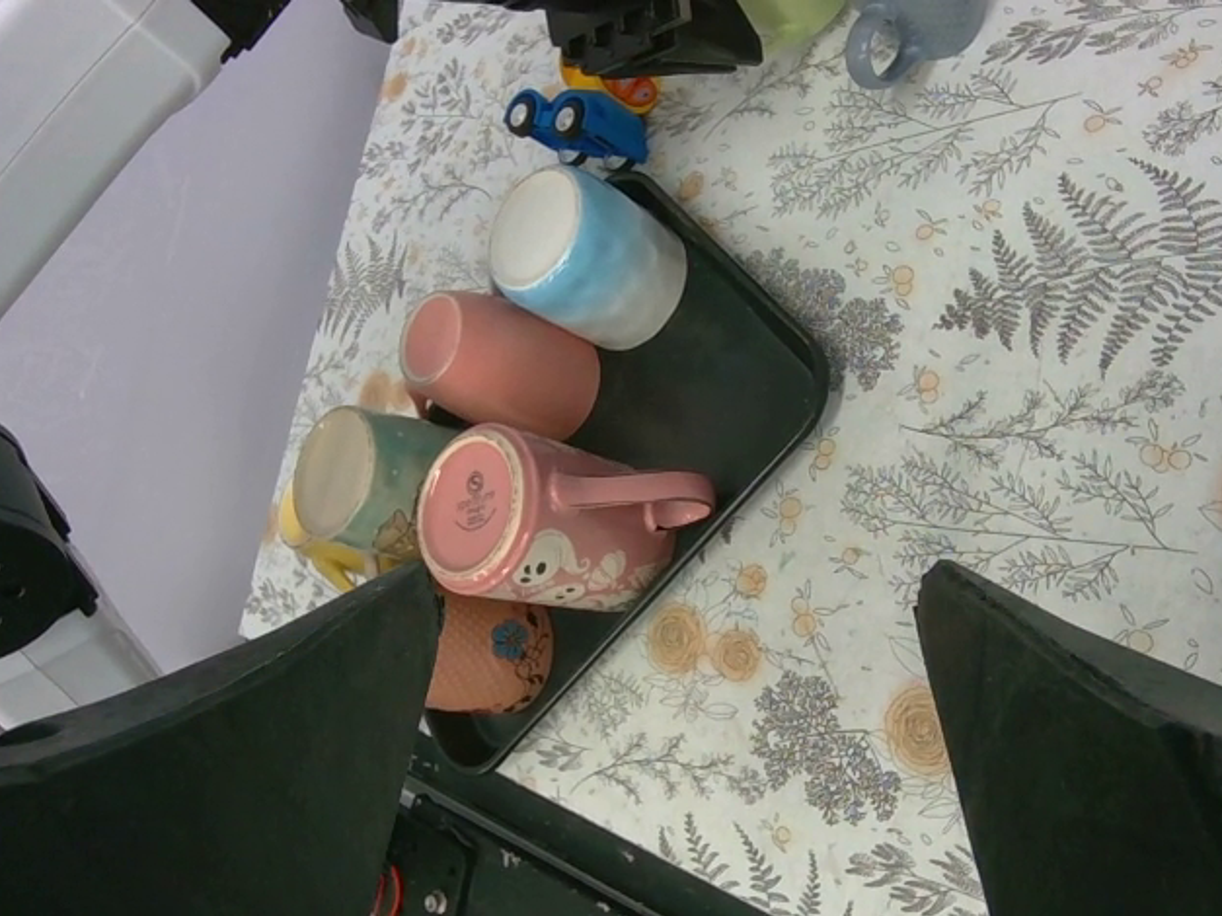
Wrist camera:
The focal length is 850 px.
If the robot picked up the pink mug @ column 548, row 525, would it need to carry it left or right to reach the grey mug @ column 932, row 39? Answer: right
Does the pink mug @ column 548, row 525 measure over 5 cm across? Answer: yes
Which horizontal direction in the frame leads the blue toy car to the grey mug @ column 932, row 39? Answer: right
I'm trying to figure out the layout here. Is the grey mug @ column 932, row 39 on the left or the right of the black tray @ column 675, row 419 in the photo? Answer: right
